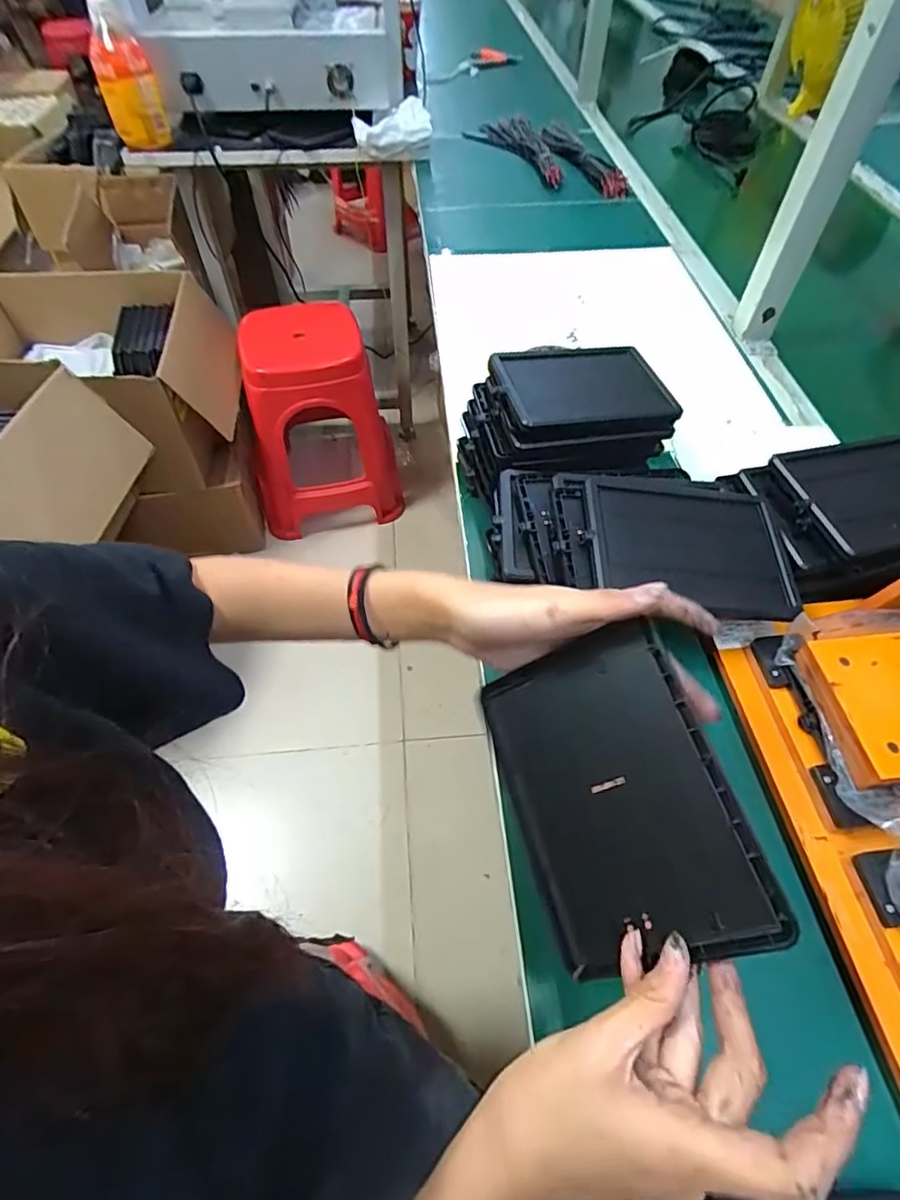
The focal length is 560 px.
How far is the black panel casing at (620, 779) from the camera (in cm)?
30.4
